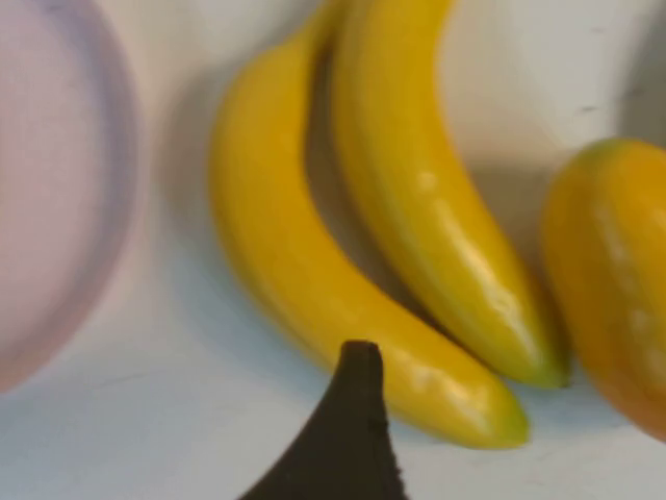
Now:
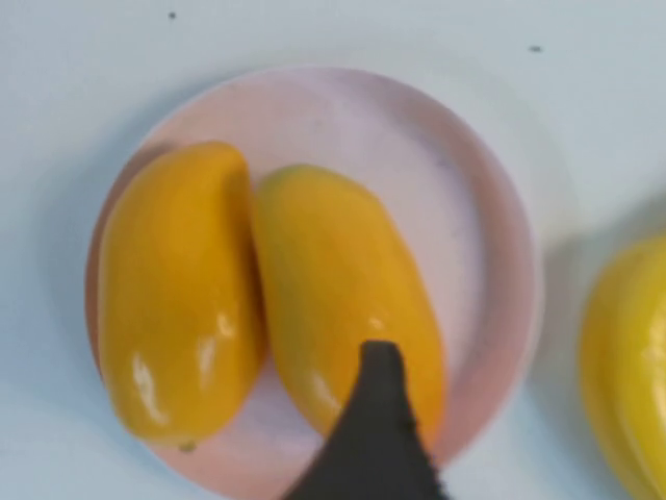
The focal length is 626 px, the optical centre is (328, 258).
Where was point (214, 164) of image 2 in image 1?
out of view
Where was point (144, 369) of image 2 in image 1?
out of view
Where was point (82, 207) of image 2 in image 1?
out of view
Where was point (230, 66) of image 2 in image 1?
out of view
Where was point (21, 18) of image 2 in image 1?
out of view
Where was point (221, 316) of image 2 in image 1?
out of view
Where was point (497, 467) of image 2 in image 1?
[180, 327]
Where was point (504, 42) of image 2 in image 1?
out of view
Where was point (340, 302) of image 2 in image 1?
out of view
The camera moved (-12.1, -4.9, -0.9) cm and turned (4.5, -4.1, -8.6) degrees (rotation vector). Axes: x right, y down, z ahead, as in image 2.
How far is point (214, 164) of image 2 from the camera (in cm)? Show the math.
In image 1: out of view, so can't triangulate
Depth ≈ 25.1 cm
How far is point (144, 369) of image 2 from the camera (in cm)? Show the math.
In image 1: out of view, so can't triangulate
Depth ≈ 22.6 cm
